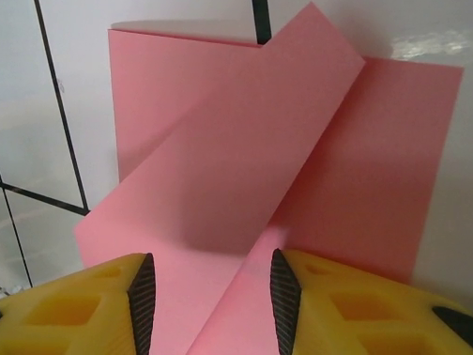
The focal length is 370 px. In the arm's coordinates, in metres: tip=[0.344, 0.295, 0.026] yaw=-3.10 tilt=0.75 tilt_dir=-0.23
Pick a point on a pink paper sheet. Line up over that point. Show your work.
Pink paper sheet: pixel (196, 205)
Spot straight below the gripper: (232, 256)
Error right in the image ≈ -0.010 m
Error up in the image ≈ 0.012 m
Image right, in the arm's axes = (cos(yaw), sin(yaw)) = (cos(-3.10), sin(-3.10)) = (-0.999, -0.042)
Image up, in the arm's axes = (-sin(yaw), cos(yaw)) = (0.042, -0.999)
Move = error right × image right + error up × image up = -0.010 × (-0.999, -0.042) + 0.012 × (0.042, -0.999) = (0.010, -0.012) m
Goal = tip + move = (0.344, 0.295) + (0.010, -0.012) = (0.354, 0.283) m
Length of the move = √(0.010² + (-0.012)²) = 0.016 m
Already lined up (within 0.02 m)? 0.016 < 0.02, so yes
